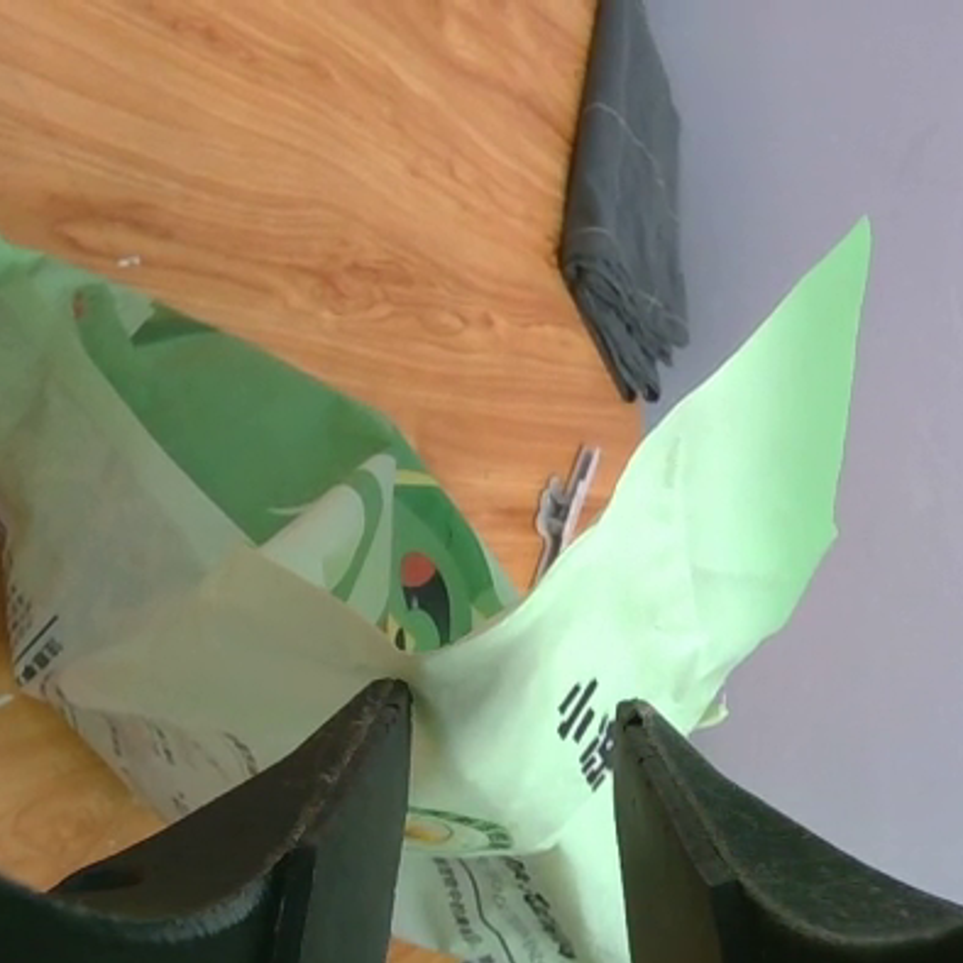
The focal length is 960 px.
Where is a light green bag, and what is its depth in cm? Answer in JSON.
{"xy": [230, 470], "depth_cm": 22.4}
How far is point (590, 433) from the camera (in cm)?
69.3
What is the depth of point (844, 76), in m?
0.748
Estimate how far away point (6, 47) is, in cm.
28.0
